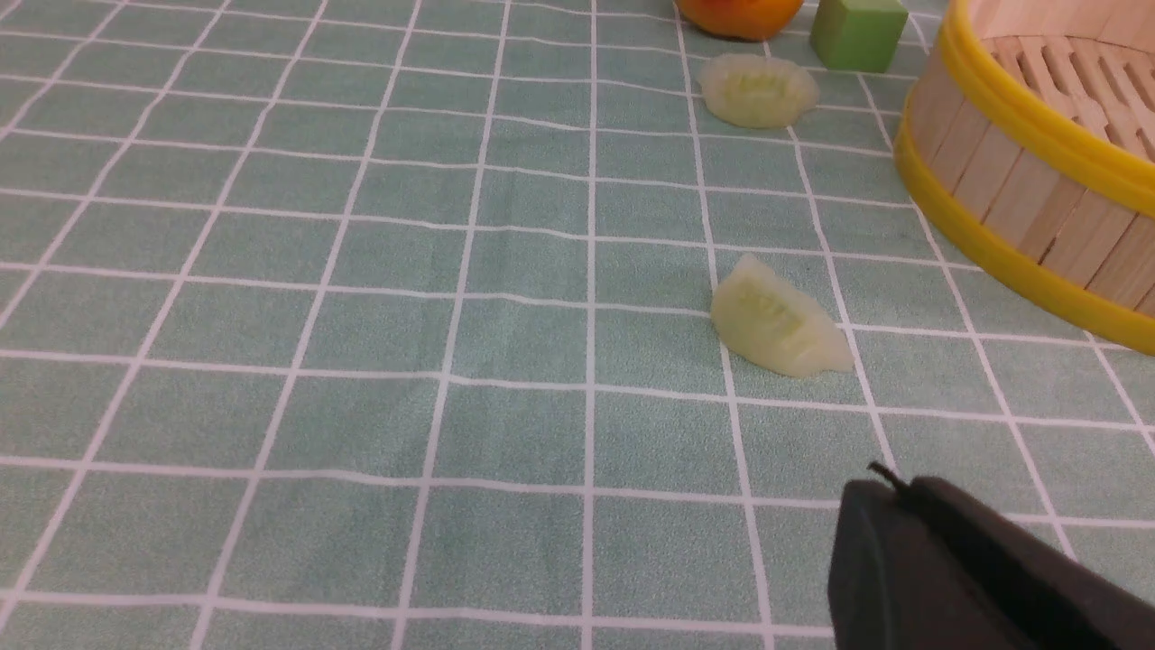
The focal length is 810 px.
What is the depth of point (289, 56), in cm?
40.0
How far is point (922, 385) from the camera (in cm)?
28.8
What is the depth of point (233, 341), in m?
0.27
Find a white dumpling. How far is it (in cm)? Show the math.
Pixel: (776, 328)
Endpoints: (719, 286), (838, 371)
Span in pixels = √((838 − 719)² + (371 − 286)²) = 146 px
Actual span ≈ 5.2 cm
Depth = focal length × actual span / span in pixels = 810 × 5.2 / 146 = 28.8 cm
